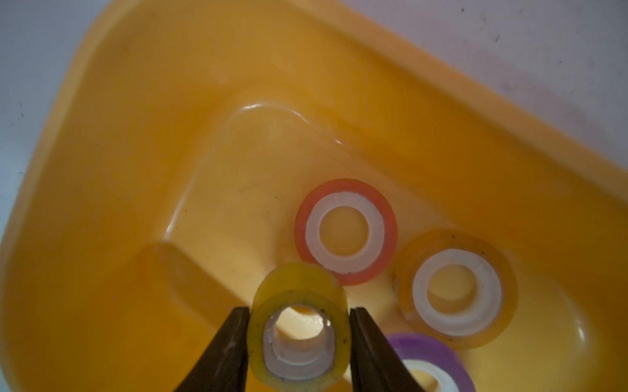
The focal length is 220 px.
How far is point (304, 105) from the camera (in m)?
0.116
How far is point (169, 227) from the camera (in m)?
0.138
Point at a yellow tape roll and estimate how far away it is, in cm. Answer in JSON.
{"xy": [299, 282], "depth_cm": 8.4}
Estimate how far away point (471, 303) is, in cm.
11.4
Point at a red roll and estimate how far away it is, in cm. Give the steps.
Position in the image: (344, 201)
Endpoints: (303, 202), (391, 256)
Span in the image = √((391 - 303)² + (256 - 202)²) = 103 px
Real span ≈ 5.4 cm
Distance from the camera = focal length × real span / span in the image = 220 × 5.4 / 103 = 11.5 cm
